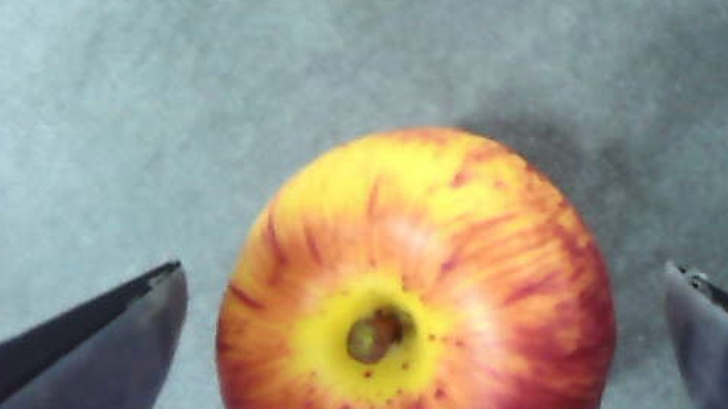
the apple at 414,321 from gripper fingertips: 2.7cm
